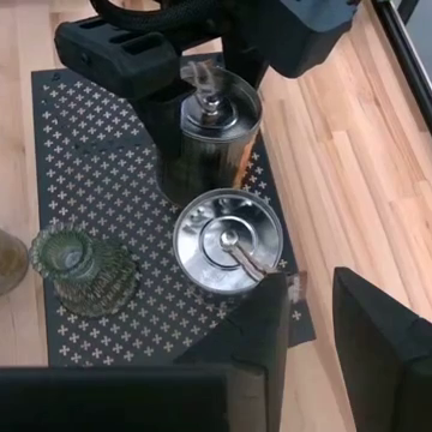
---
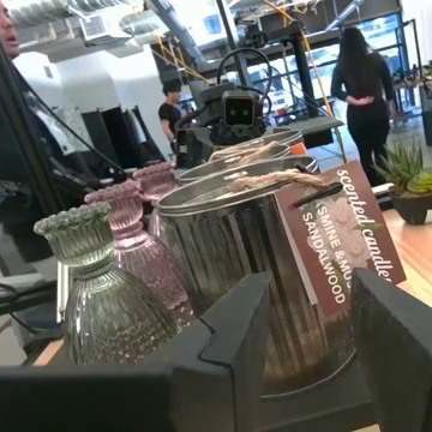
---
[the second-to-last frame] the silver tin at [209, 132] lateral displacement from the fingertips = left by 56mm
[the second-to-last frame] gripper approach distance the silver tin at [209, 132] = 177mm
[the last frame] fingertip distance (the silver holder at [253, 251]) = 68mm
